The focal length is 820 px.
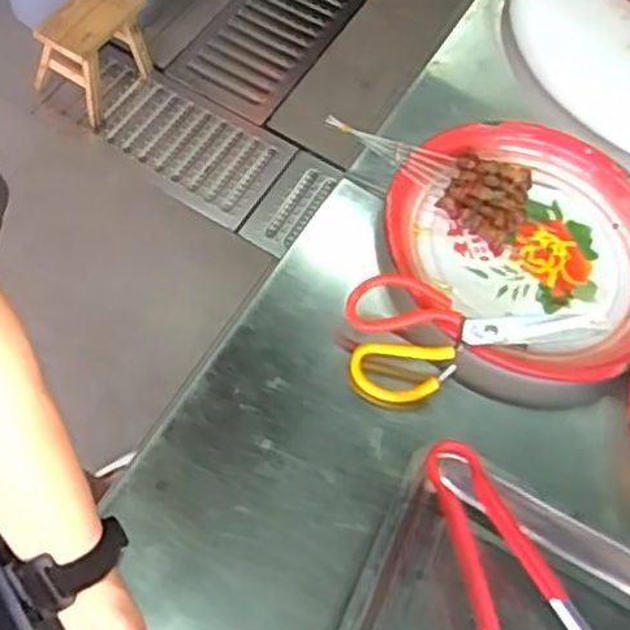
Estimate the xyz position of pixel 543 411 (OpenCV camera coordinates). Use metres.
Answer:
(0.211, 0.086, 0.829)

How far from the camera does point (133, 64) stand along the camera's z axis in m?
1.90

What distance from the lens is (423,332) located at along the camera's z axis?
0.82 metres

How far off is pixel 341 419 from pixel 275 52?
4.763 feet

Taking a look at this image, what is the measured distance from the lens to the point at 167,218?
179.3 cm

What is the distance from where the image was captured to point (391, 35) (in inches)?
80.33

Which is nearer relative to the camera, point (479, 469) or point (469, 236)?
point (479, 469)

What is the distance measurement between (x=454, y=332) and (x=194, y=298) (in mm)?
971

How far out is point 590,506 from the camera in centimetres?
80.7

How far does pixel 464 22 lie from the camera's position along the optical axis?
1082 mm

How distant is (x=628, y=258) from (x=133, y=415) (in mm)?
965

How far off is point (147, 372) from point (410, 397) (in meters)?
0.90

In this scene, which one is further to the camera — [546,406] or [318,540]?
[546,406]

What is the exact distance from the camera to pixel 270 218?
1.79 meters

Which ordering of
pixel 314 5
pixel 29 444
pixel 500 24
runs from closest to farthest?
pixel 29 444
pixel 500 24
pixel 314 5

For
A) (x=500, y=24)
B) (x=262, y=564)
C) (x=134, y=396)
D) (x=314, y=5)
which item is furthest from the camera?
(x=314, y=5)

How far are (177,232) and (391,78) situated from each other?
0.62 metres

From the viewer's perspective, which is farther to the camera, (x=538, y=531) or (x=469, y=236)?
(x=469, y=236)

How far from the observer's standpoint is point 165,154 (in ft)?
6.03

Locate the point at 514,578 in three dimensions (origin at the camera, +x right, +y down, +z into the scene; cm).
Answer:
(16.5, 21.8, 76.8)

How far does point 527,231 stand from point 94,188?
3.877 feet

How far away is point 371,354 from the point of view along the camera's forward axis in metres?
0.82

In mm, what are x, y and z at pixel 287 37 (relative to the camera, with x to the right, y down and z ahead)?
(-71, -726, 2061)
